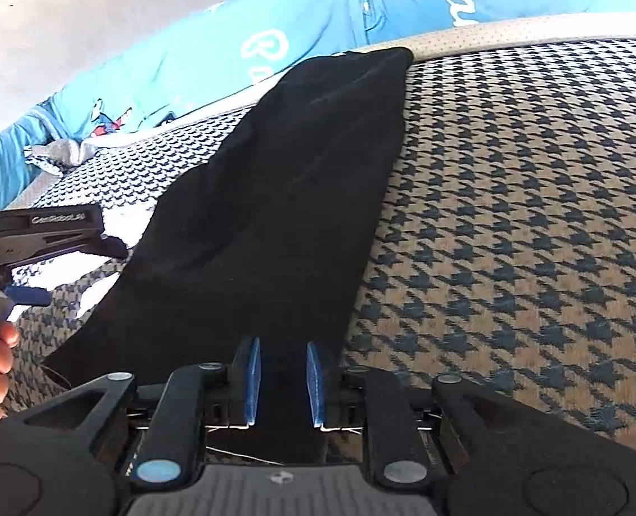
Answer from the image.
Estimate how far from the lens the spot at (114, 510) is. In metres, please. 0.045 m
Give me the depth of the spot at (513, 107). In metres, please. 0.343 m
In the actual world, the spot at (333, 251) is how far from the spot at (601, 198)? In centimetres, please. 18.3 cm
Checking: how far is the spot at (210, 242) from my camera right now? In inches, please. 12.5 in
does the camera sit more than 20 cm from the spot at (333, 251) yep
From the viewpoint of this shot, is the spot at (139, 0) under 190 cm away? yep
